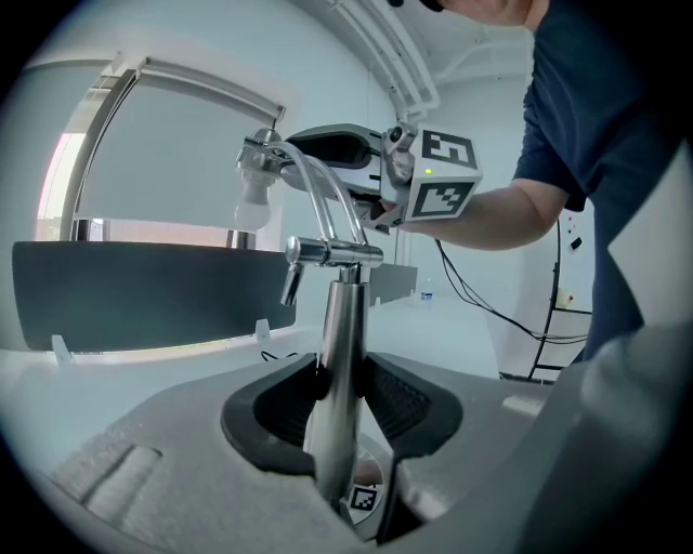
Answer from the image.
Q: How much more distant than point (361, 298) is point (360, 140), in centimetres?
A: around 5.8 centimetres
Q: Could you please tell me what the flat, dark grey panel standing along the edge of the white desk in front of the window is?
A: It is a desk divider screen.
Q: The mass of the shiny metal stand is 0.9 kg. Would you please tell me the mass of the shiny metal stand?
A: The shiny metal stand has a mass of 0.9 kg.
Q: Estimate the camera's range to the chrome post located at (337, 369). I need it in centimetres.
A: around 9.6 centimetres
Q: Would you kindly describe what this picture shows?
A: A gripper with dark jaws holds a shiny metal stand in a white room, while a person in a dark blue shirt works a second gripper near the top of the stand.
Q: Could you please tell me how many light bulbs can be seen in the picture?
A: One light bulb.
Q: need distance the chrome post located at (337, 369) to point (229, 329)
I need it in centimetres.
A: around 40.4 centimetres
